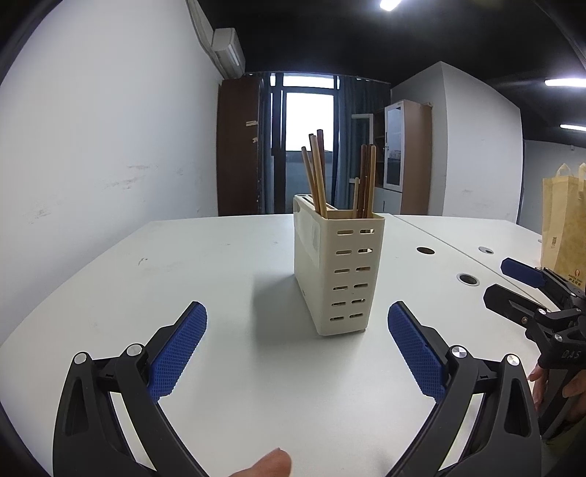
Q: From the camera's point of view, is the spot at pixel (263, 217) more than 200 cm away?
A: No
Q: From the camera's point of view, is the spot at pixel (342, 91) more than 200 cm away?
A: Yes
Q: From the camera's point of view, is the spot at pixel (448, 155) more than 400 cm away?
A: No
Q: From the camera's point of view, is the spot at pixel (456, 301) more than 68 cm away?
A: No
